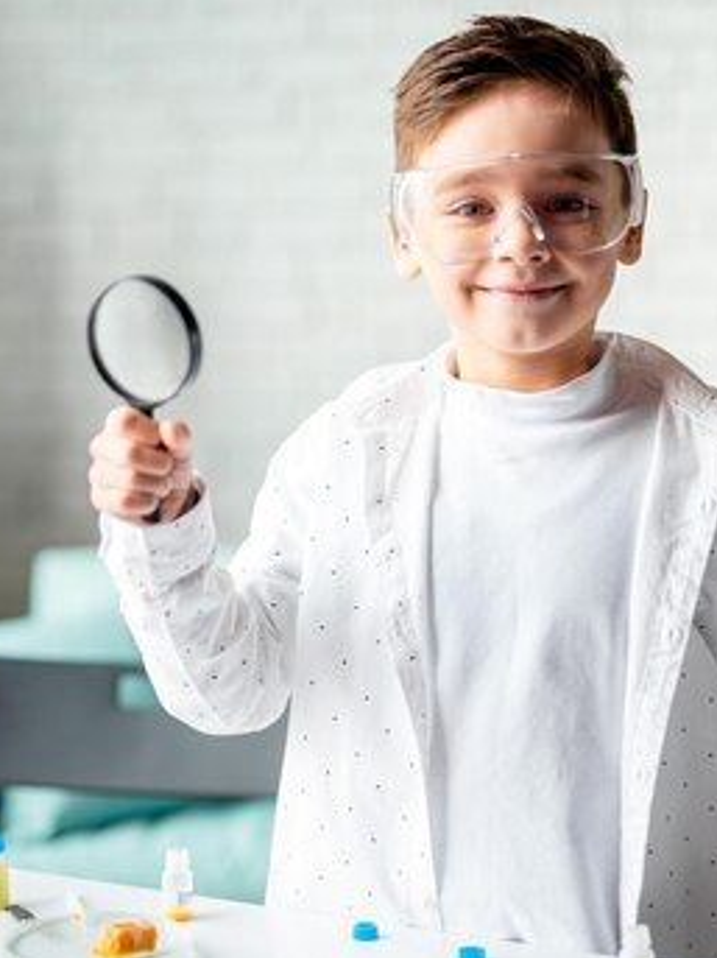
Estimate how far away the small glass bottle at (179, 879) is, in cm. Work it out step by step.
Opposite edges: (177, 847), (177, 921)
Actual size ~ 5.9 cm
Size in the image = 921 - 847 = 74 px
Focal length ~ 2170 px
Depth = focal length * actual size / size in the image = 2170 * 5.9 / 74 = 173.0 cm
